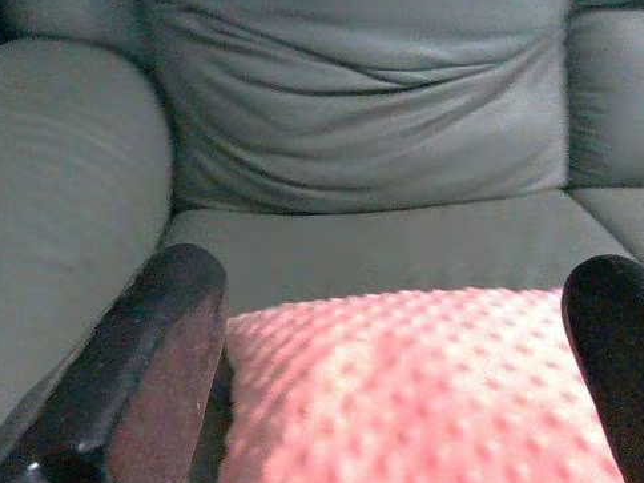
**Question:** What's nearer the camera in this picture, pixel column 438, row 312 or the pink pillow seen at column 437, row 442?
**Answer:** the pink pillow seen at column 437, row 442

